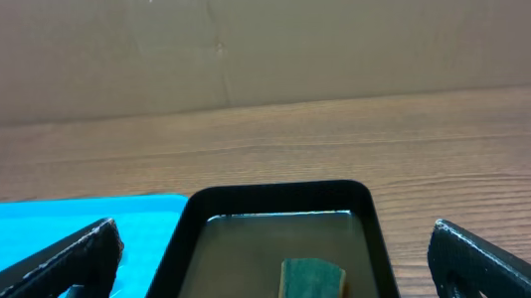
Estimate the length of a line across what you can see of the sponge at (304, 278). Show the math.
Real size: about 4.8 cm
Edges: (281, 278), (344, 278)
Size in pixels = 344 - 281 = 63 px
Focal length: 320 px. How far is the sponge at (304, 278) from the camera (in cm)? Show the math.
Distance = focal length * real size / size in pixels = 320 * 4.8 / 63 = 24.4 cm
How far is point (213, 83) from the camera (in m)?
0.64
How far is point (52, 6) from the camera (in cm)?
58.2
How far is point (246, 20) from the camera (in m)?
0.57
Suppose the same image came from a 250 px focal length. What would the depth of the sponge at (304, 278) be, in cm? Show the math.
Distance = focal length * real size / size in pixels = 250 * 4.8 / 63 = 19.0 cm
